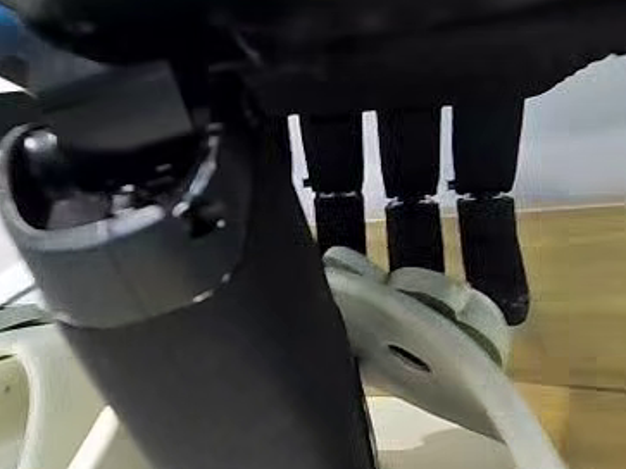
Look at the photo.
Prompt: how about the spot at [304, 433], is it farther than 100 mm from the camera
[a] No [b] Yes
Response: [a] No

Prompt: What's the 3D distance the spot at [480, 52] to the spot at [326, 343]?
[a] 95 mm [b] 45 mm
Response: [b] 45 mm

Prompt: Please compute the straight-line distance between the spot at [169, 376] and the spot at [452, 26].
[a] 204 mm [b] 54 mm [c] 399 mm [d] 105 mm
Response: [b] 54 mm

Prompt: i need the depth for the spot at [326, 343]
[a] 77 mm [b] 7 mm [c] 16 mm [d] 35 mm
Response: [a] 77 mm

